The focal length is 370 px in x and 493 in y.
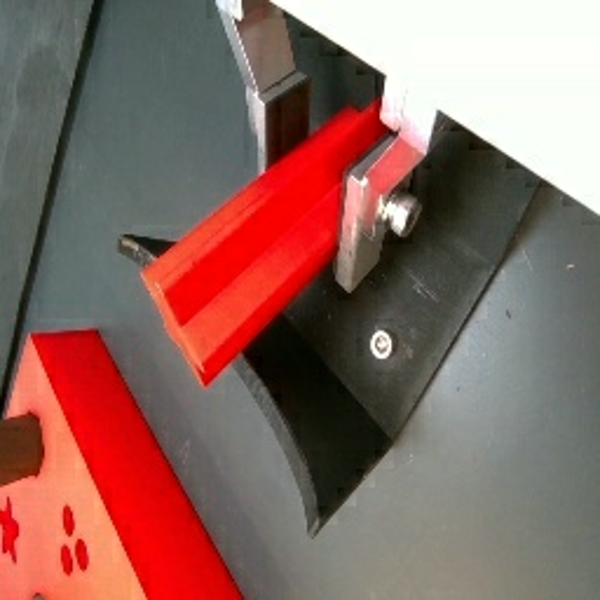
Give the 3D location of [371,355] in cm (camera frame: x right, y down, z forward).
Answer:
(3.6, 1.8, 16.9)

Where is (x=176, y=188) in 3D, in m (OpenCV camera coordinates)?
(-0.079, -0.058, 0.249)

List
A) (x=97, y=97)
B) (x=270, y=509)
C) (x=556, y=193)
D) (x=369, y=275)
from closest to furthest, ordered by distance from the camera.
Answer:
(x=556, y=193), (x=369, y=275), (x=270, y=509), (x=97, y=97)

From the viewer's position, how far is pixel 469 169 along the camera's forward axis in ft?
0.463

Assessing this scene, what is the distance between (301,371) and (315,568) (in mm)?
89

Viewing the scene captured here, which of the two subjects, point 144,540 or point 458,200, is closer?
point 458,200

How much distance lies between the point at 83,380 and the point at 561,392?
282 millimetres

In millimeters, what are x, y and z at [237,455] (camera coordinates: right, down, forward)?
(-33, 70, 222)

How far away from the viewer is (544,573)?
0.140 meters

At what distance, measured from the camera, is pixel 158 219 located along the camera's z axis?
26.0 cm

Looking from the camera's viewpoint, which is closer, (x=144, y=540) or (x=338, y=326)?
(x=338, y=326)

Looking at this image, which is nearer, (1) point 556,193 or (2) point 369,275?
(1) point 556,193

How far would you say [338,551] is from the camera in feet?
0.612

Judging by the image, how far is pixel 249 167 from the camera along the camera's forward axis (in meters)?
0.215

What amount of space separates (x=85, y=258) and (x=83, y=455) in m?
0.140

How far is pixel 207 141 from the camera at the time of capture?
0.233 meters

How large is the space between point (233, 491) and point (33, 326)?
0.894 feet

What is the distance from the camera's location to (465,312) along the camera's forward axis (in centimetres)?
14.8

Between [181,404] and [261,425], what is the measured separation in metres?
0.068

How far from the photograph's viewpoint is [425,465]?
0.163 m

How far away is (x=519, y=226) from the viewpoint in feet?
0.470

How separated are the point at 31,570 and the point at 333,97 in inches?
12.32

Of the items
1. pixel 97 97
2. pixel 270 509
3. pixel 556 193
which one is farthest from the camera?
pixel 97 97
